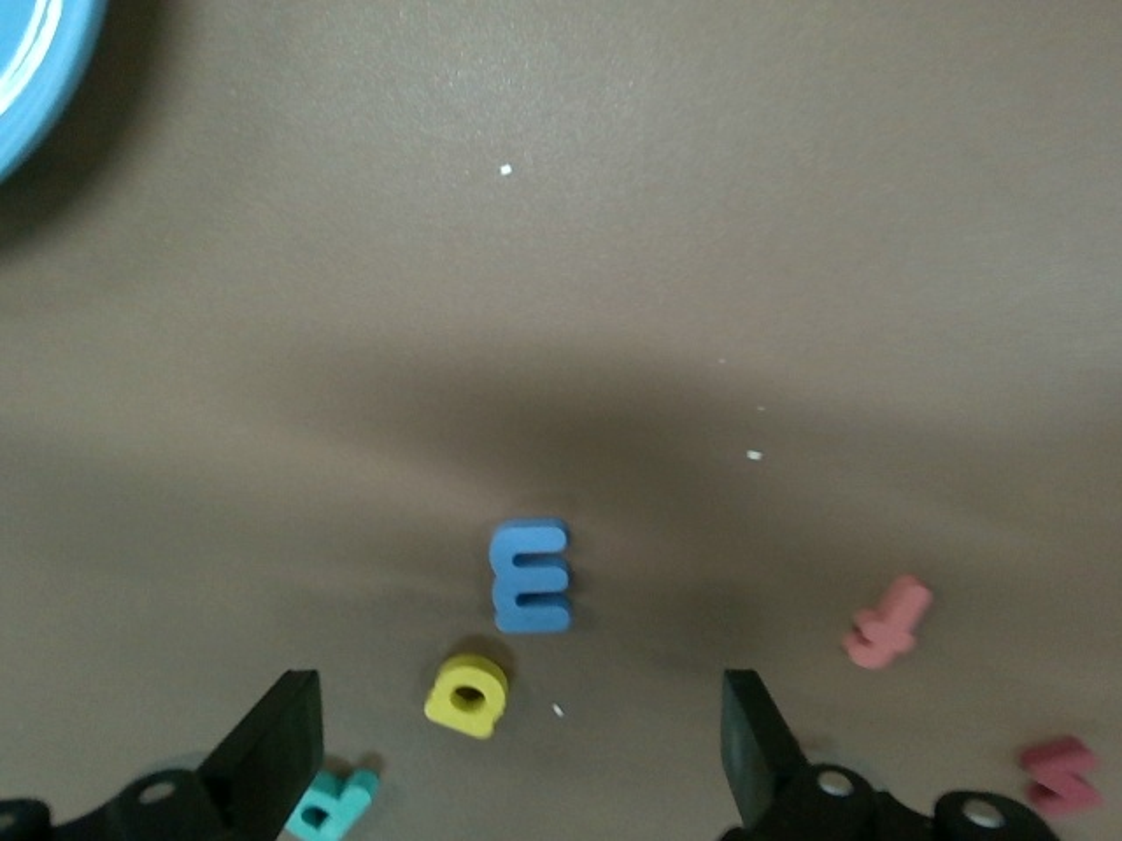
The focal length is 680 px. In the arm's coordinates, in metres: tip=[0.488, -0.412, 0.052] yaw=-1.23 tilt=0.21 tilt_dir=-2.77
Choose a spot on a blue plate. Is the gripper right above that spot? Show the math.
Blue plate: pixel (48, 35)
Going straight down, the gripper lands at: (532, 576)
Gap right in the image ≈ -0.104 m
Gap up in the image ≈ 0.149 m
Image right, in the arm's axes = (cos(yaw), sin(yaw)) = (cos(-1.23), sin(-1.23)) = (0.334, -0.942)
Image up, in the arm's axes = (-sin(yaw), cos(yaw)) = (0.942, 0.334)
Move = gap right × image right + gap up × image up = -0.104 × (0.334, -0.942) + 0.149 × (0.942, 0.334) = (0.106, 0.148) m
Goal = tip + move = (0.488, -0.412) + (0.106, 0.148) = (0.594, -0.264) m
Length of the move = √(0.106² + 0.148²) = 0.182 m
Lined up (within 0.02 m)? 0.182 ≥ 0.02, so no
